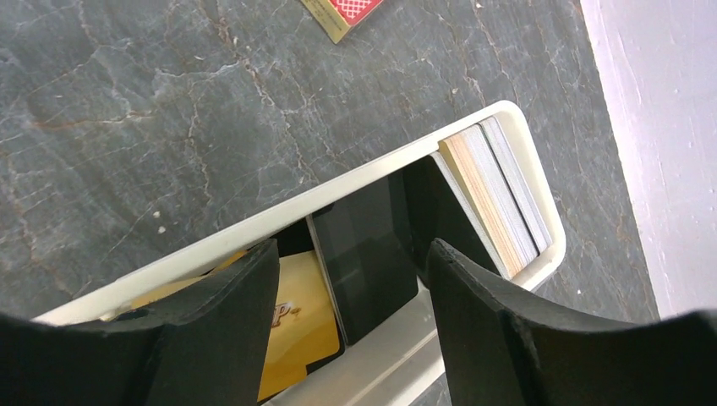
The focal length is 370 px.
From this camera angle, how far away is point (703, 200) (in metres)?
0.348

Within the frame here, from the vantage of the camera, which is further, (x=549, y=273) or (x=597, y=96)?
(x=597, y=96)

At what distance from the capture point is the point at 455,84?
26.3cm

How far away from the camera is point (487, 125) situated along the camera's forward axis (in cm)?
19.5

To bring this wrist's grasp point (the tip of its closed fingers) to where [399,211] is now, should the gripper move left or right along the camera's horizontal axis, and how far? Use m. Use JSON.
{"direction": "right", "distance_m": 0.024}

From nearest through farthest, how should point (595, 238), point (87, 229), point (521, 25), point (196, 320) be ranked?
point (196, 320) < point (87, 229) < point (521, 25) < point (595, 238)

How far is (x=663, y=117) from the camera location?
0.354 m

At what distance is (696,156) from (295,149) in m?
0.382

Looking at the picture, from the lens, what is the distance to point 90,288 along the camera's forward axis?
0.151 m

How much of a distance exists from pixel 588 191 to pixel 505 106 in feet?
0.649

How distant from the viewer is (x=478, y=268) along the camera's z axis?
0.110 m

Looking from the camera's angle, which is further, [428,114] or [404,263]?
[428,114]

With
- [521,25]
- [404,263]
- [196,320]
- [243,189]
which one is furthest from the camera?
[521,25]

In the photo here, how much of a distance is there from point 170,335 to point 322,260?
4.33 inches

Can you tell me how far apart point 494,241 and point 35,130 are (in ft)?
0.697

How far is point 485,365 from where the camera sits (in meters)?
0.082

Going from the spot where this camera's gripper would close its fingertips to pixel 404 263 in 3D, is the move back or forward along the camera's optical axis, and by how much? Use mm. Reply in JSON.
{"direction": "forward", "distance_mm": 57}

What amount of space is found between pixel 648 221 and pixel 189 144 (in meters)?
0.447

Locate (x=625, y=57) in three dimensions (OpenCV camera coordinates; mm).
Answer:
(271, -148, 365)

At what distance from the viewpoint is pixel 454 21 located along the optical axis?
0.876 ft

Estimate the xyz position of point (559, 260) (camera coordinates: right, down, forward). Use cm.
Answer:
(11.6, 3.2, 20.8)

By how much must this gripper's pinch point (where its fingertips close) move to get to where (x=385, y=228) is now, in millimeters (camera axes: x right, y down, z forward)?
(16, -4, 41)

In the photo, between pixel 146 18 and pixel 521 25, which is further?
pixel 521 25

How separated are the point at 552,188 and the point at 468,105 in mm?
111

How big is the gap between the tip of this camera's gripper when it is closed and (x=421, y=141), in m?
0.056

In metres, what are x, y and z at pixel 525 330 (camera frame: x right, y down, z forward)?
(0.029, 0.022, 0.063)

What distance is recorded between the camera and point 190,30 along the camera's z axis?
17.8 cm
